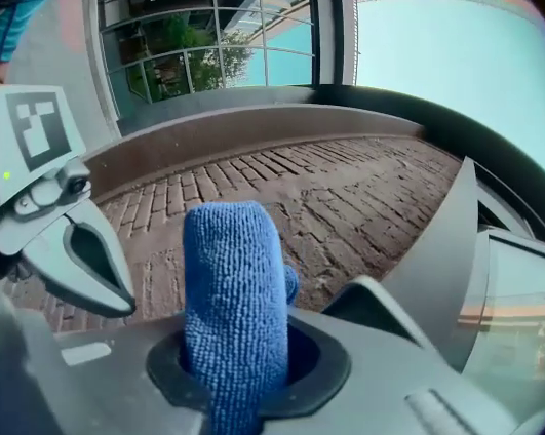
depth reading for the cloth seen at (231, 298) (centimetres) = 6
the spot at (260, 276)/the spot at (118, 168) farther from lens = spot at (118, 168)
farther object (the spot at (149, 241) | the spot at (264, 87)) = spot at (264, 87)
